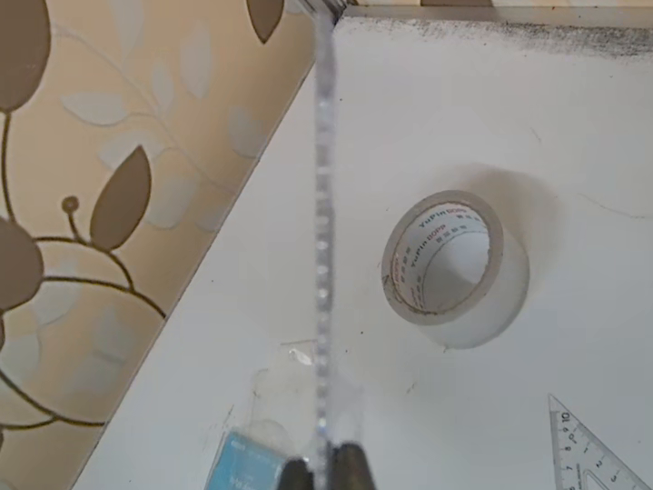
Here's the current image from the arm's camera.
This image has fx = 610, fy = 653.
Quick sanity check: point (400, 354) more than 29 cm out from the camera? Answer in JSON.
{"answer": true}
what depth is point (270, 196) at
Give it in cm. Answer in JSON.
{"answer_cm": 65.9}
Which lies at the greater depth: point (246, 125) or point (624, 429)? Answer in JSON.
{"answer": "point (246, 125)"}
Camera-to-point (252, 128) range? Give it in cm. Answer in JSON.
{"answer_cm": 76.4}
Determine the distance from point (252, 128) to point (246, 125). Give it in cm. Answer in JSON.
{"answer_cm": 0.9}
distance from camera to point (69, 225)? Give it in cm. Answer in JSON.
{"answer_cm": 64.5}
